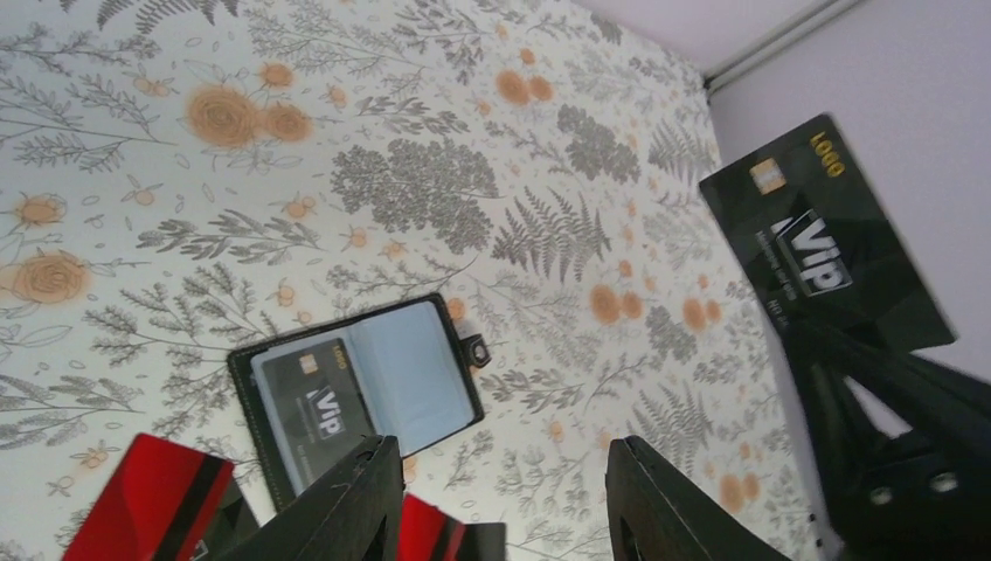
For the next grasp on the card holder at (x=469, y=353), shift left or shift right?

Left.

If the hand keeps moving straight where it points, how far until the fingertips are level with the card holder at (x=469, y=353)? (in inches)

Approx. 9.3 in.

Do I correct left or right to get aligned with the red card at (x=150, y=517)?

Left.

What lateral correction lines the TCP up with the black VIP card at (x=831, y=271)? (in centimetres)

11.6 cm to the right.

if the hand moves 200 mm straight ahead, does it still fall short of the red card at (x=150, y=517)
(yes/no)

No.

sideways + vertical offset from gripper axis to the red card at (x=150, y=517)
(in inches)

7.4 in to the left and 6.1 in down.

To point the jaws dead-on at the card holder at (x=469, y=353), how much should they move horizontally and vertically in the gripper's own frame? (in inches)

1.0 in to the left and 5.2 in down.

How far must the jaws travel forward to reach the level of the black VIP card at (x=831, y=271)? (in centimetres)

Approx. 9.3 cm.

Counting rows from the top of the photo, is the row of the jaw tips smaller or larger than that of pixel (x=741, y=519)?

Smaller.

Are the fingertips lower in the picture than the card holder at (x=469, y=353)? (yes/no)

Yes.

